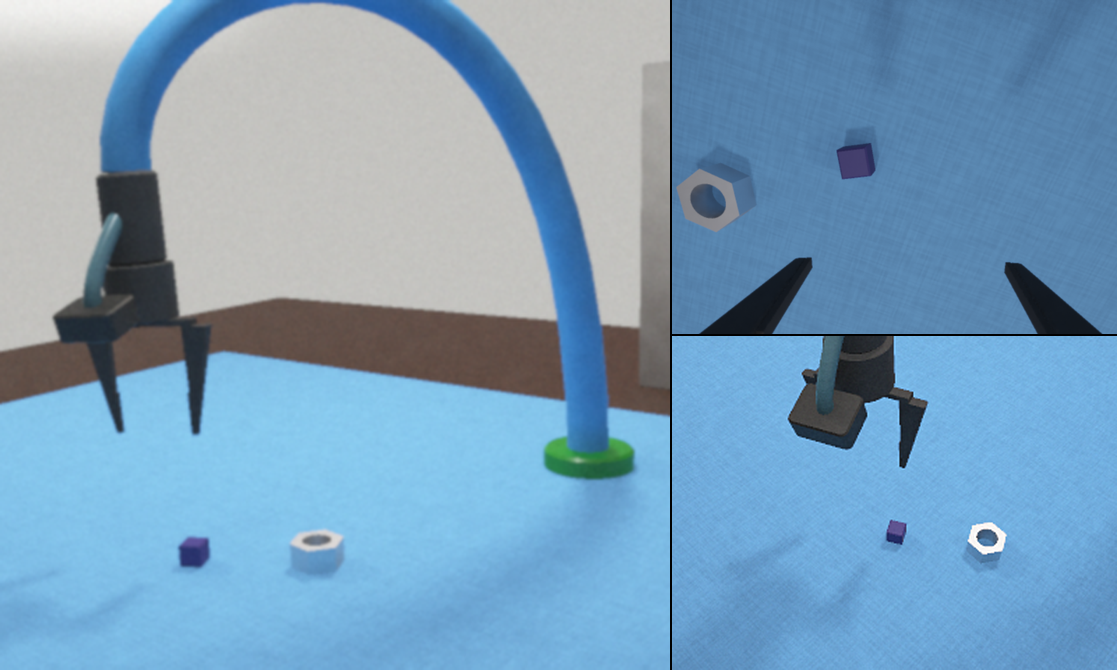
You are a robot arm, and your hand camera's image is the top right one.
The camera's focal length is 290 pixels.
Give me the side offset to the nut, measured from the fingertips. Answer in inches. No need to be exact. left by 6
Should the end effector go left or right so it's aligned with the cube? left
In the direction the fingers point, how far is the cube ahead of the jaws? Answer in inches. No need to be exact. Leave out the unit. 3
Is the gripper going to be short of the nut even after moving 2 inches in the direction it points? yes
